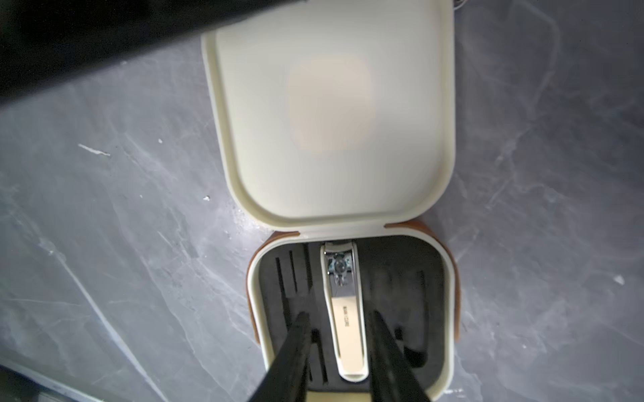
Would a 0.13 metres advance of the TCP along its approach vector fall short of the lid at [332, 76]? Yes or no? no
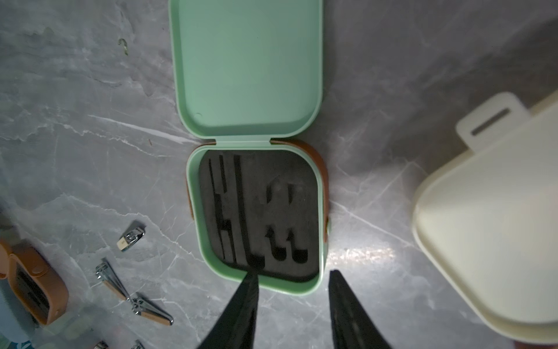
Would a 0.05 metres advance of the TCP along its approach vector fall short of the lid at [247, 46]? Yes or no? yes
